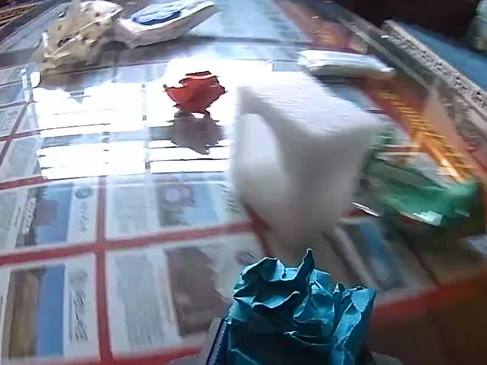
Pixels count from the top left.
In this picture, how far from the camera is the white package near x=300, y=142?
around 7.1 inches
Would the white package near x=300, y=142 go between two walls 6 inches apart? True or false?
true
